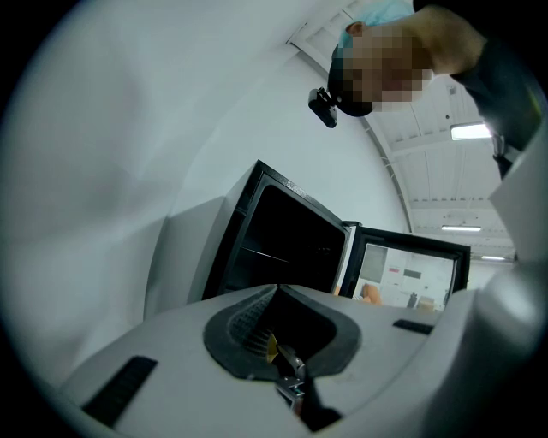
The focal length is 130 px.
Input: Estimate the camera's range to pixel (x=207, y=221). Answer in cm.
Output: Looking through the camera, pixel (x=207, y=221) is about 45.5 cm away.
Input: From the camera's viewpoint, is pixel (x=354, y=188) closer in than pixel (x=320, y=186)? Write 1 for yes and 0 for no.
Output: 0
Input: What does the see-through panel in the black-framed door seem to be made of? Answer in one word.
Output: Glass
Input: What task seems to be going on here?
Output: Using a boxy appliance with its door open
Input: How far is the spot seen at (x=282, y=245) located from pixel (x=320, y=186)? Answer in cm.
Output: The actual distance between the spot seen at (x=282, y=245) and pixel (x=320, y=186) is close to 50.0 cm.
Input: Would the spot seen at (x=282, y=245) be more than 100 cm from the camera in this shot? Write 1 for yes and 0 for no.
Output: 0
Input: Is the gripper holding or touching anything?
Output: There is something shiny and metallic with a bit of yellow near the dark gripper parts, but it's not clear whether it is being held.
